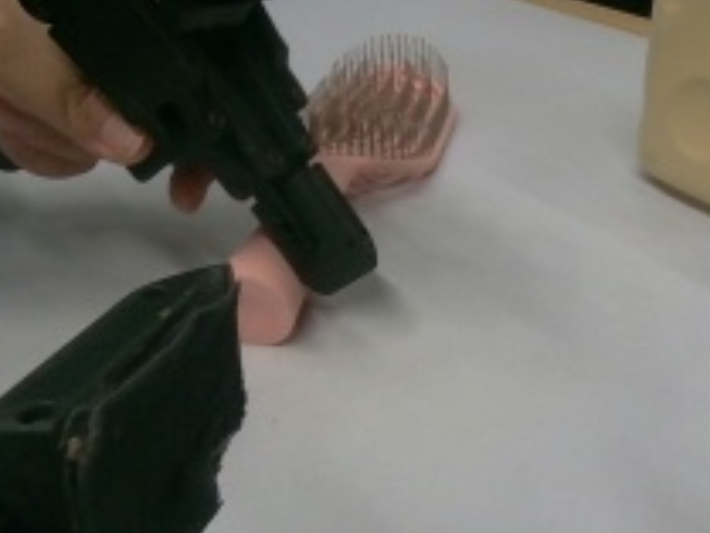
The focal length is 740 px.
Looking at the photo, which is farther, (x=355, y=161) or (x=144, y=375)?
(x=355, y=161)

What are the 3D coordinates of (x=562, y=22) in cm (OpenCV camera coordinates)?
(15.7, -18.6, 54.3)

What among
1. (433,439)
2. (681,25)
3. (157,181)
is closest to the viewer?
(433,439)

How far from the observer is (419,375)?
9.41 inches

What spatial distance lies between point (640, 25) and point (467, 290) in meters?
0.429

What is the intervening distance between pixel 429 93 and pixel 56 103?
0.693 ft

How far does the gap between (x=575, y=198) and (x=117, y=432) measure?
284 millimetres

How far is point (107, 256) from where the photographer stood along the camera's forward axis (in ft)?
1.043

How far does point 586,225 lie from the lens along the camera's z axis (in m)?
0.302

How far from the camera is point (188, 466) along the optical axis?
3.24 inches

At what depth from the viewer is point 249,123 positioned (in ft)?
0.780

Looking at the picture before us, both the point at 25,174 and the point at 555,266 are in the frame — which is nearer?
the point at 555,266

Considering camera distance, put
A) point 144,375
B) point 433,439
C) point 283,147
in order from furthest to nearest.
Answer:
1. point 283,147
2. point 433,439
3. point 144,375

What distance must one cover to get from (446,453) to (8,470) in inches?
6.23

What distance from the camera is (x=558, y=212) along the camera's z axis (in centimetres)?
31.3

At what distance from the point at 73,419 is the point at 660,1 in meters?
0.284

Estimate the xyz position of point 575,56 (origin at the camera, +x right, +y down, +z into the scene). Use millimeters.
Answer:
(148, -142, 479)

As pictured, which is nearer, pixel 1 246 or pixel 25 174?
pixel 1 246

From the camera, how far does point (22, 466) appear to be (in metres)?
0.065

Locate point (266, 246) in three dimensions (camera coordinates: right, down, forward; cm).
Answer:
(-2.8, -0.7, 25.5)

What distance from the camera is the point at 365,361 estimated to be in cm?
24.7

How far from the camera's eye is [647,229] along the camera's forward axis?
0.296 metres

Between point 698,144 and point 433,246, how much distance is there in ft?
0.387
